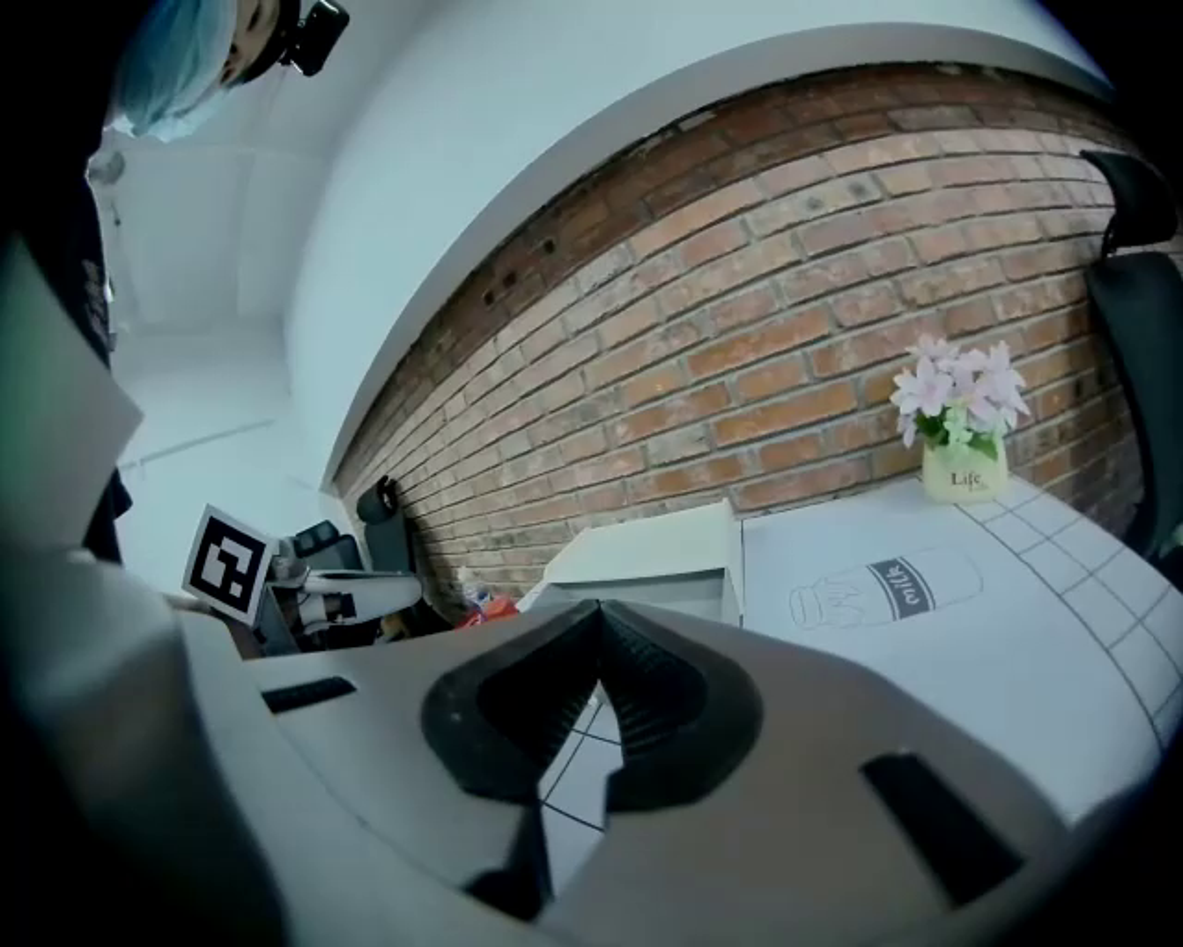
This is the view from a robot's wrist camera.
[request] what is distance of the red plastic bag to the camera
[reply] It's about 26.0 centimetres away.
